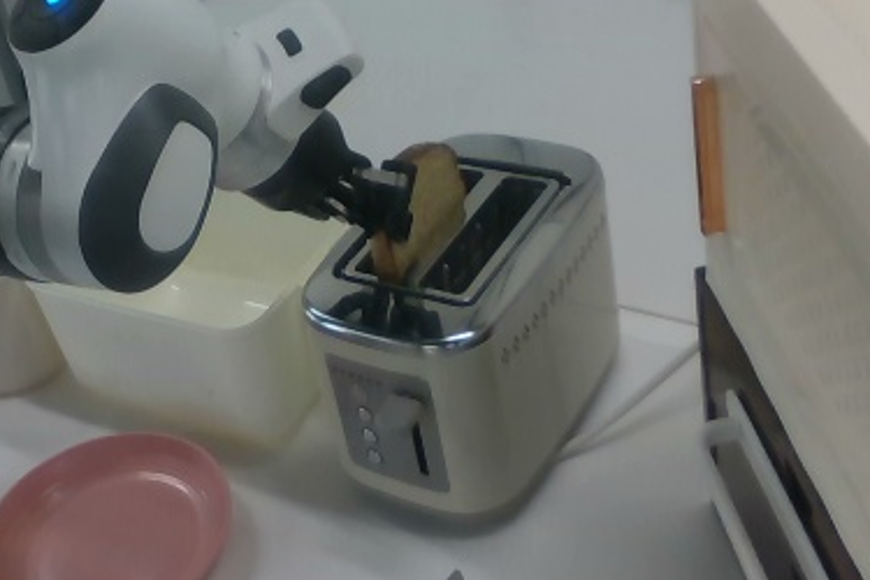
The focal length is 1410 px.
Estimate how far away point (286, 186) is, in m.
0.869
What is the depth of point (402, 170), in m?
0.902
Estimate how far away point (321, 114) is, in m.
0.878
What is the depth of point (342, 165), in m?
0.889
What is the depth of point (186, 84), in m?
0.765
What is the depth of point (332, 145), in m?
0.880
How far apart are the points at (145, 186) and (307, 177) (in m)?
0.170
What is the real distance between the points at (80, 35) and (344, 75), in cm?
17.8
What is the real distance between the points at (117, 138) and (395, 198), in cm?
23.6
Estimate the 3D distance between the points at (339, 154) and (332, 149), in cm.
0.8
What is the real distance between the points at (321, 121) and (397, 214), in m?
0.099
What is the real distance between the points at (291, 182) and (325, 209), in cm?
9.1
